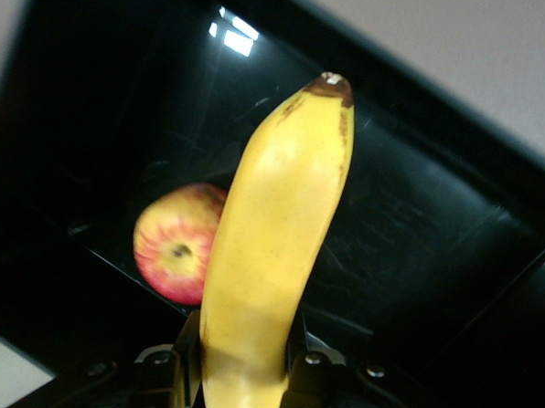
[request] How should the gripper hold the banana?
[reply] Hold it gently around the middle so the soft fruit doesn't bruise.
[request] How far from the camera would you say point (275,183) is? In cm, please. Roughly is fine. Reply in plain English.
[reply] 11 cm from the camera.
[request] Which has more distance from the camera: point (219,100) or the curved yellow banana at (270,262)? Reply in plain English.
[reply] Farther: point (219,100)
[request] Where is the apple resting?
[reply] The apple is in the black tray, next to the other fruit.
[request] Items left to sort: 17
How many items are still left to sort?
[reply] 17 items
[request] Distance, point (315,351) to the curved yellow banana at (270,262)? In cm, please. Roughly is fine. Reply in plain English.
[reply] Estimated: 4 cm.
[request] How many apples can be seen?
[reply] There is one apple.
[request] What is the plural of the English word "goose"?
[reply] Geese
